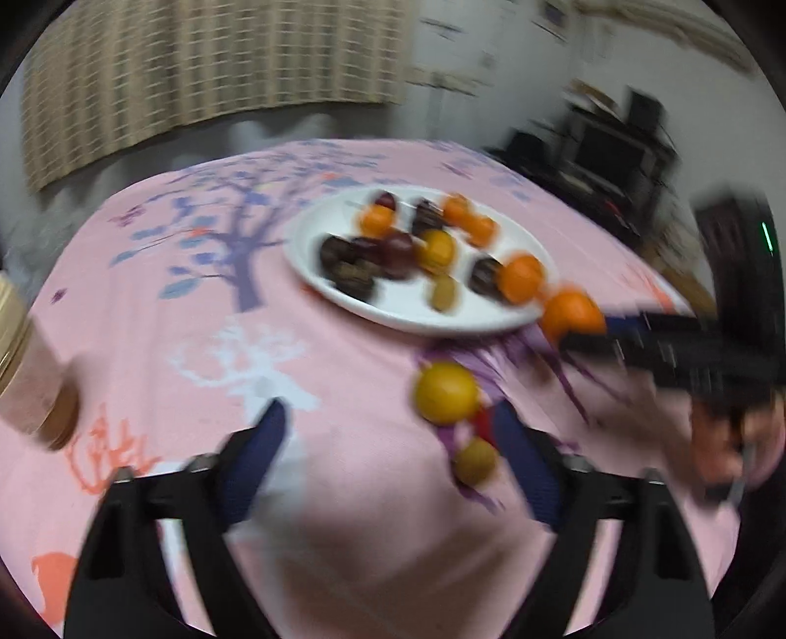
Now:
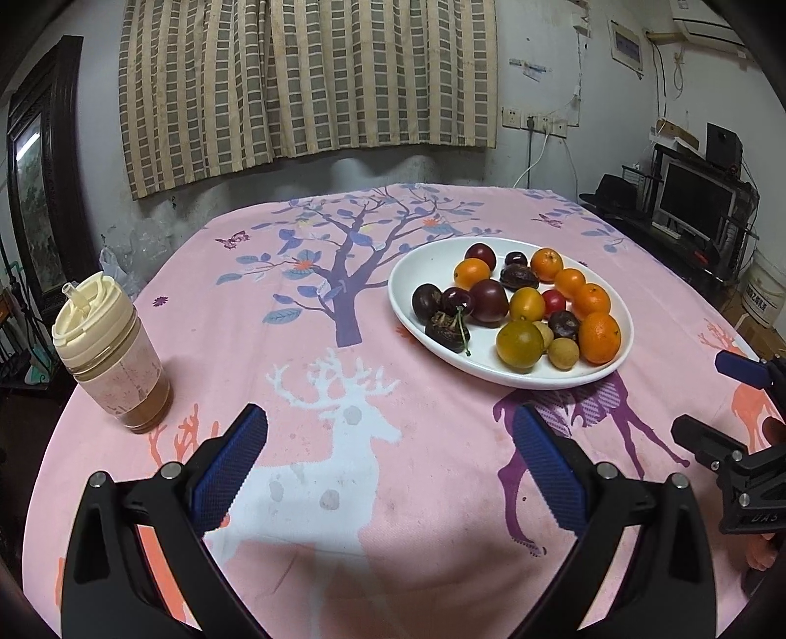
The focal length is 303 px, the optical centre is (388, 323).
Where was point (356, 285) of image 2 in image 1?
[255, 246]
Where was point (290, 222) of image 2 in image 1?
[185, 190]
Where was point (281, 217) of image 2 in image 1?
[176, 187]
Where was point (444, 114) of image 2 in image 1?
[349, 71]
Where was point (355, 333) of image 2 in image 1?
[255, 296]
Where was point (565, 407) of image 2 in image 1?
[489, 349]
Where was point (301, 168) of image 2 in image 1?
[198, 135]
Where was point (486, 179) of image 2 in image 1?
[388, 135]
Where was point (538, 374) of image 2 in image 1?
[458, 320]
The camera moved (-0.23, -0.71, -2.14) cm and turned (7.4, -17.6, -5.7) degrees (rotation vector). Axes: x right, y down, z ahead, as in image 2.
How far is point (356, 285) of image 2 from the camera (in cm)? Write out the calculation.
Same point in image 1: (255, 246)
Lens distortion: too large to triangulate
Depth by eye ≈ 35.1 cm
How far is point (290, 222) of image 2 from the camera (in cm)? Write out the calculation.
Same point in image 1: (185, 190)
Lens distortion: too large to triangulate
Depth by eye ≈ 52.6 cm
